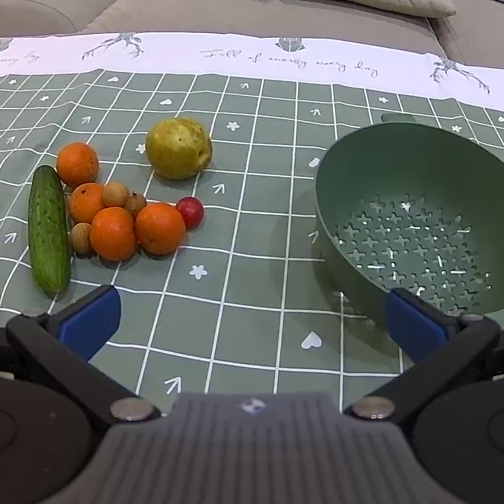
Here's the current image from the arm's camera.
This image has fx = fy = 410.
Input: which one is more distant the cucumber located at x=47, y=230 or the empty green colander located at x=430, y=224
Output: I'd go with the empty green colander.
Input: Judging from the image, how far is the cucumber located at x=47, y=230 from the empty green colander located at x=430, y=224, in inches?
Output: Roughly 13.8 in.
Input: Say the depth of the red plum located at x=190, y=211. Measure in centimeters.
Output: It's 35.6 cm away.
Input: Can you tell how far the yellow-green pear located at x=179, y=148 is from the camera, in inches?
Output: Somewhere near 14.7 in.
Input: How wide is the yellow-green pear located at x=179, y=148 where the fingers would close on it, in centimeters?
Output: My estimate is 6.5 cm.
